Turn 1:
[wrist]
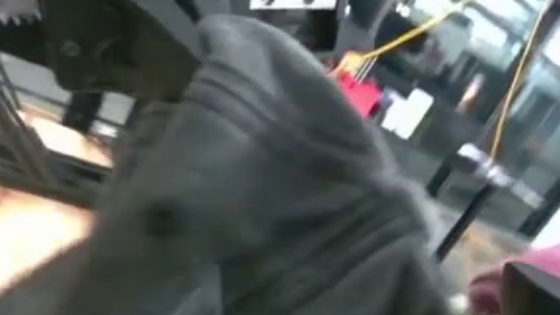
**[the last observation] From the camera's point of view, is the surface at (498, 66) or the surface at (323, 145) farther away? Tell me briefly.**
The surface at (498, 66).

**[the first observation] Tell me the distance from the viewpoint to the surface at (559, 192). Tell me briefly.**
About 479cm.

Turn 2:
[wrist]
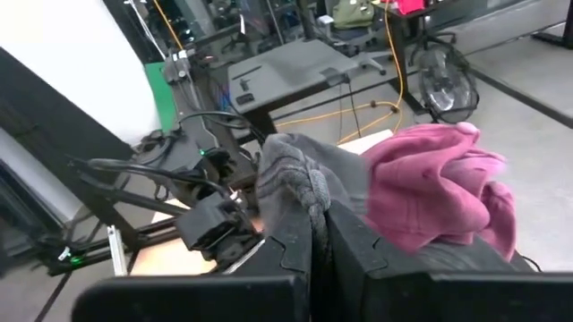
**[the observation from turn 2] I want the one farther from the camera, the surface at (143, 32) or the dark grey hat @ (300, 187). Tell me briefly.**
Probably the surface at (143, 32).

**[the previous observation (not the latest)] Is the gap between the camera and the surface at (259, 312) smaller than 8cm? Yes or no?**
No

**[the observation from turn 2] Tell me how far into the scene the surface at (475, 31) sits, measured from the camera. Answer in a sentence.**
I'd say 322cm.

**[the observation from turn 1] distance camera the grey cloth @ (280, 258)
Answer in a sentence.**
The grey cloth @ (280, 258) sits about 12cm away.

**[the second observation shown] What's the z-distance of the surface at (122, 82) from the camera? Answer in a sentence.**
I'd say 337cm.

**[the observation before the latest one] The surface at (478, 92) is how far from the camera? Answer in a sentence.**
The camera is 423cm from the surface at (478, 92).

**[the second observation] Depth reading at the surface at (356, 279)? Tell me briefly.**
About 6cm from the camera.

